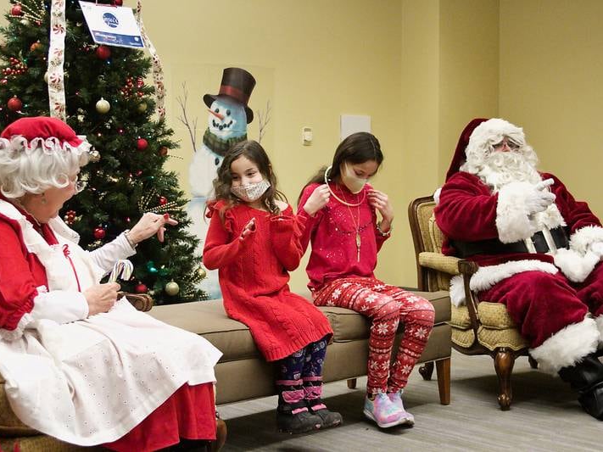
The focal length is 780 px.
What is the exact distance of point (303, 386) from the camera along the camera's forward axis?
2881 mm

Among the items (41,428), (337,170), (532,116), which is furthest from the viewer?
(532,116)

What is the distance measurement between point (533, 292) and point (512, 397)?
597 millimetres

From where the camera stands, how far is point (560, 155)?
6454mm

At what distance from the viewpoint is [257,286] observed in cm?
293

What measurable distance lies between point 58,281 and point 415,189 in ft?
16.6

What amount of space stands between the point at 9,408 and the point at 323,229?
5.65ft

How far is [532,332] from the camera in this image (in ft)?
11.2

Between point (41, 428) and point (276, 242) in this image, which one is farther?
point (276, 242)

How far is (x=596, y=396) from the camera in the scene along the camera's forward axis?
3.26 meters

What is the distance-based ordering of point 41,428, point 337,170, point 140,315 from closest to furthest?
point 41,428 → point 140,315 → point 337,170

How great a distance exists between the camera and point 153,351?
2.10 metres

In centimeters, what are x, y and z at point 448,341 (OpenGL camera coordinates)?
(67, -53, -357)

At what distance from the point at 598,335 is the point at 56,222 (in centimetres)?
229

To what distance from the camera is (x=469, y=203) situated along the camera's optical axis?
144 inches

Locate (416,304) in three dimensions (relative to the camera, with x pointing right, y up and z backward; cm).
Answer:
(47, -32, -322)

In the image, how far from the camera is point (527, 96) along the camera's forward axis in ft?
22.0

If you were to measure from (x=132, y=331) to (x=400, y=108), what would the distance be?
520cm

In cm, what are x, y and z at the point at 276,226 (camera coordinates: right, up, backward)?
(-9, 0, -291)

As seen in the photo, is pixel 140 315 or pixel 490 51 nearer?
pixel 140 315

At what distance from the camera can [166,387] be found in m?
2.07

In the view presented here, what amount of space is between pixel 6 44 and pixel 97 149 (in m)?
0.63

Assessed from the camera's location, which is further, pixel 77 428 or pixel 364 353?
pixel 364 353
